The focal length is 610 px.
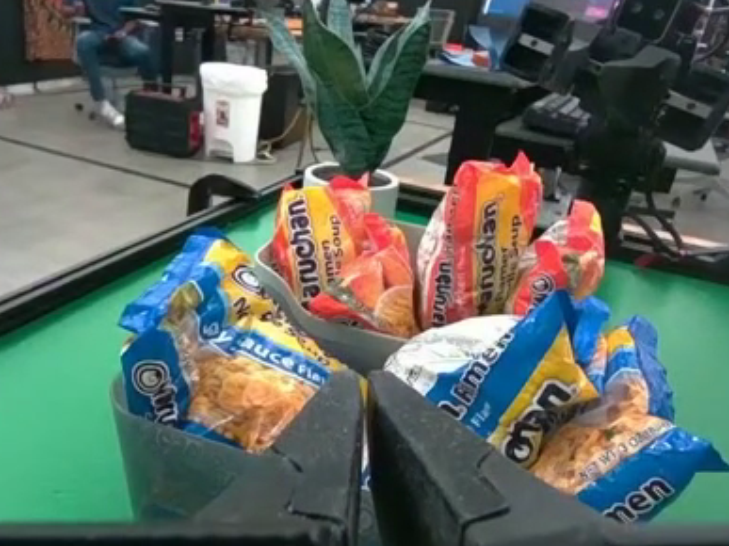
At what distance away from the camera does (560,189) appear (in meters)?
0.787

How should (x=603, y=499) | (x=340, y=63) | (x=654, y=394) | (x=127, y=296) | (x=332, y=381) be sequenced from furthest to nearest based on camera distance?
(x=340, y=63) > (x=127, y=296) > (x=654, y=394) > (x=603, y=499) > (x=332, y=381)

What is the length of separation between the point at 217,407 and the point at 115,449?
109mm

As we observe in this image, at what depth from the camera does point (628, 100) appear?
1.667 ft

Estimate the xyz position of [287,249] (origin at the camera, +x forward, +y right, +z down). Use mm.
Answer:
(390, -50, -15)

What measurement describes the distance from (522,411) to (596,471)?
0.103 feet

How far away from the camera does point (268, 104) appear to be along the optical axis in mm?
4287

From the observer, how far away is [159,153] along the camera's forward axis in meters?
4.173

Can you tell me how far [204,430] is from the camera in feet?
0.764

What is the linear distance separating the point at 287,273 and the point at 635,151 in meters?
0.448

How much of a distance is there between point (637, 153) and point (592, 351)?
0.480m

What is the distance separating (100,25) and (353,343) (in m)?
5.017

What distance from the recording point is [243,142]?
13.538 ft

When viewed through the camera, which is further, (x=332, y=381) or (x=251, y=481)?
(x=332, y=381)

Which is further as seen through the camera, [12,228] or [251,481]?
[12,228]

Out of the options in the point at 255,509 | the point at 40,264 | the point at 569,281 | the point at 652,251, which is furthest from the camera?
the point at 40,264

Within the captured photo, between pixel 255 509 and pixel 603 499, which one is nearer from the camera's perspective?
pixel 255 509

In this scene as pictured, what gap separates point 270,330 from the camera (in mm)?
285

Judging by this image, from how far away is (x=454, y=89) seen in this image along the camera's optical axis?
114.1 cm

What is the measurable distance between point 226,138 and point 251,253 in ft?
12.306

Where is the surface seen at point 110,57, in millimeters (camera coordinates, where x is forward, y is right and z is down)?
(4629, -1988, -1683)

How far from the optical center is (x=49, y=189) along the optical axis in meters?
3.232

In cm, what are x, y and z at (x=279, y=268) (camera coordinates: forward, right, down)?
(39.2, -5.5, -0.3)
